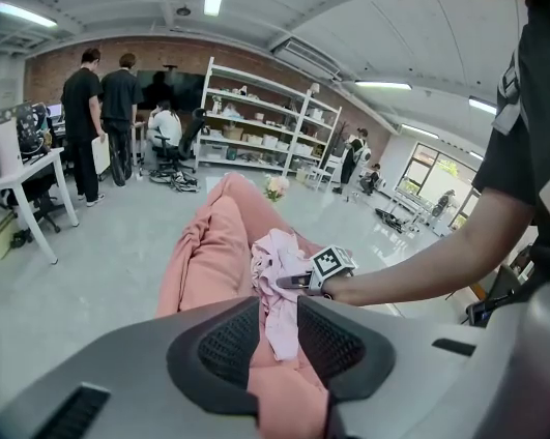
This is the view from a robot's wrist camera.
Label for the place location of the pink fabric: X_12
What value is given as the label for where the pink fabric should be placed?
The given label is X_12.
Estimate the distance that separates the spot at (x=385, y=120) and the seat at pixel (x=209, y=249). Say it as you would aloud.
Twenty-four feet
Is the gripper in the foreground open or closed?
The gripper appears to be open, with a gap between its two dark jaws.
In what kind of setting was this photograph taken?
It was taken in a large indoor workspace with a glossy pale floor, a brick wall and white shelving.
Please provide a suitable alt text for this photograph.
A wide-angle view past dark gripper jaws shows an arm reaching toward pink fabric, with people and white shelves in the background.
